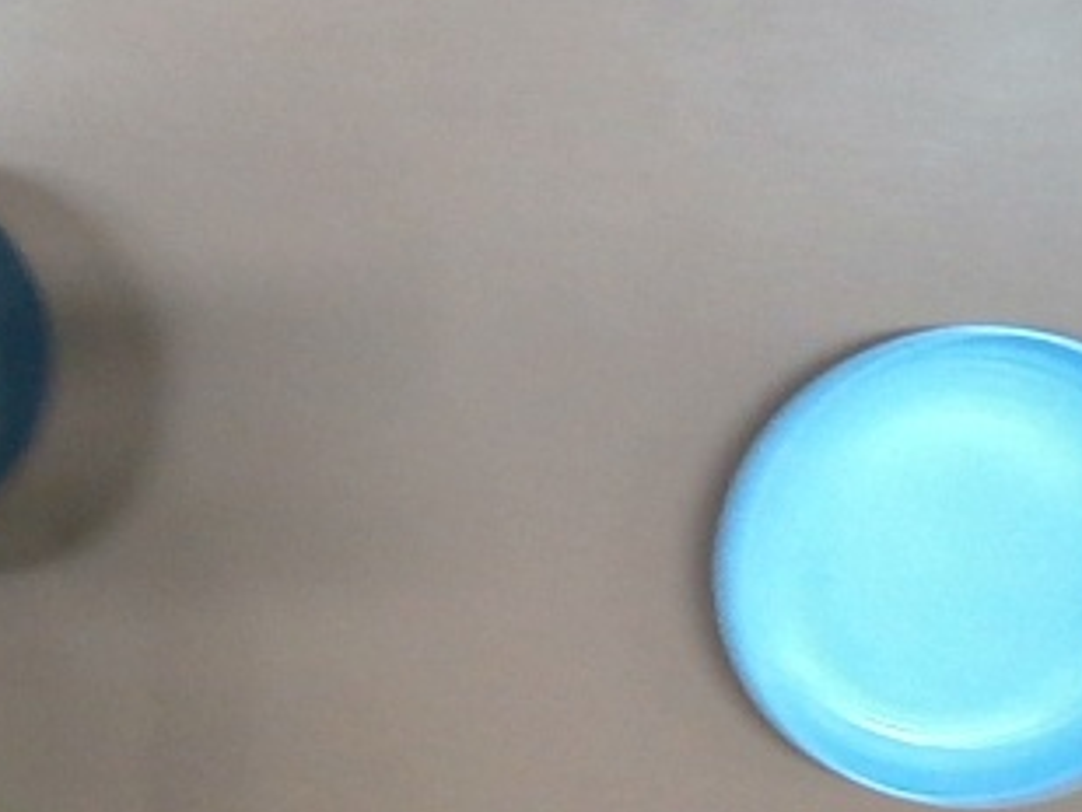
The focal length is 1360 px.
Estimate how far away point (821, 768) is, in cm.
57.4
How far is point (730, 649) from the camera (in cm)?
55.3
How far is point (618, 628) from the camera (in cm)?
57.1
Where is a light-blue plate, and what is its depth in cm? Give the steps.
Pixel: (982, 537)
Edges: (976, 327), (976, 806)
Apparent span = 806 - 327 = 479 px
Real span ~ 19.8 cm
Depth = focal length * real span / apparent span = 1360 * 19.8 / 479 = 56.2 cm
